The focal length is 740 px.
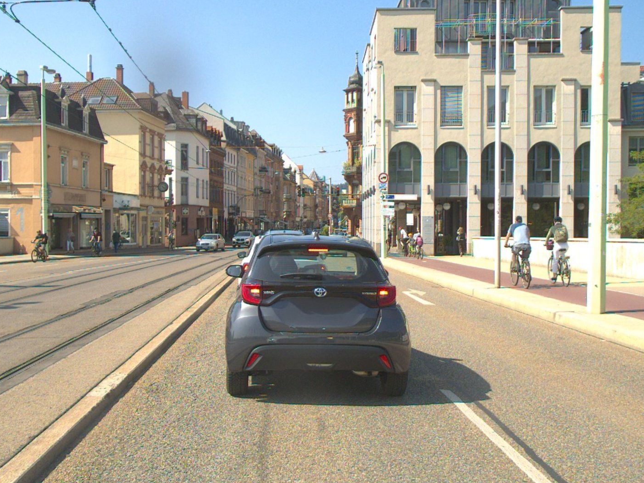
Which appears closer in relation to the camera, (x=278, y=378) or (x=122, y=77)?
(x=278, y=378)

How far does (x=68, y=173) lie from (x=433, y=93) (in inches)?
1011

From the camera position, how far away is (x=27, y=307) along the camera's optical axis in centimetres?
1427

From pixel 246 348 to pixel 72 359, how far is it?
289 cm

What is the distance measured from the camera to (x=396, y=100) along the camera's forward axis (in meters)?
51.4

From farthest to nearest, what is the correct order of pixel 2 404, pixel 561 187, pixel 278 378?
pixel 561 187
pixel 278 378
pixel 2 404

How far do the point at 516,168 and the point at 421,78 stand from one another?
309 inches

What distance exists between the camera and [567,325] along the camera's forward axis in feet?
42.6

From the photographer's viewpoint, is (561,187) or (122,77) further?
(122,77)

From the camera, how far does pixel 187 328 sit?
11.6 metres

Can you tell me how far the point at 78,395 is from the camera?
21.2 ft

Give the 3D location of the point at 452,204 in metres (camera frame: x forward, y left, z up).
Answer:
(55.13, -9.66, 2.63)

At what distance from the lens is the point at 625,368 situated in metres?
8.98

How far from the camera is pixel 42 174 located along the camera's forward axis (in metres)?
47.2

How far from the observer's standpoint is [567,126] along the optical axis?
45.8m

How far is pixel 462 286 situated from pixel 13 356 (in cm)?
1423

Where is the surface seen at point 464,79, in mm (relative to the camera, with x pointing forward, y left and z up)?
(45777, -8816, 9520)

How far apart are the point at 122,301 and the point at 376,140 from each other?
105 feet

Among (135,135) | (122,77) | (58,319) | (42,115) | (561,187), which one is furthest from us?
(122,77)

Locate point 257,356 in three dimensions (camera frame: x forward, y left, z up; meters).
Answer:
(6.59, 0.57, -0.98)

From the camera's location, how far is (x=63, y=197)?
5057 cm

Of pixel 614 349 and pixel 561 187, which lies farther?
pixel 561 187

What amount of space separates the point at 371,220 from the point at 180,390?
4487 cm
